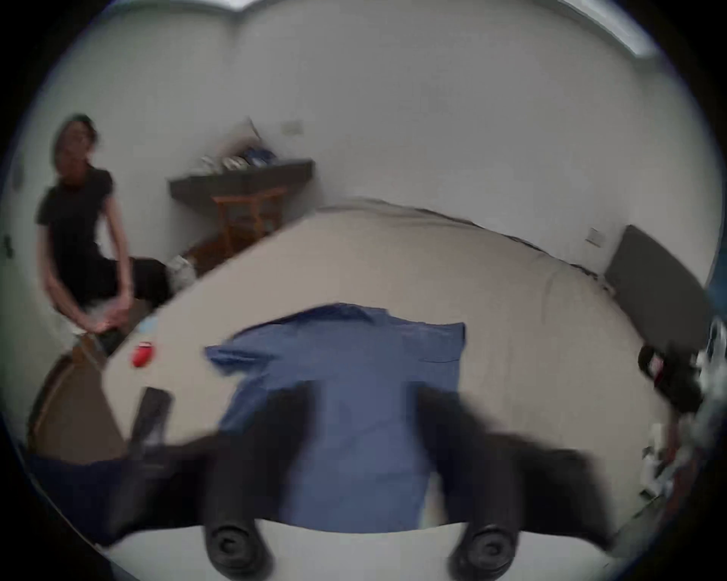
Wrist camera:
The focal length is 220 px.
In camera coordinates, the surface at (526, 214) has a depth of 1.010 metres.
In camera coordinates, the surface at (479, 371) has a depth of 0.366 metres.
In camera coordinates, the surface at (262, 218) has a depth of 1.277 metres.
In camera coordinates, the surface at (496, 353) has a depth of 0.403 metres.
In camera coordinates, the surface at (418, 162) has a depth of 1.081 metres.
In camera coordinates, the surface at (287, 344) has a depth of 0.378 metres.
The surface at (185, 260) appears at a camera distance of 0.880 metres.
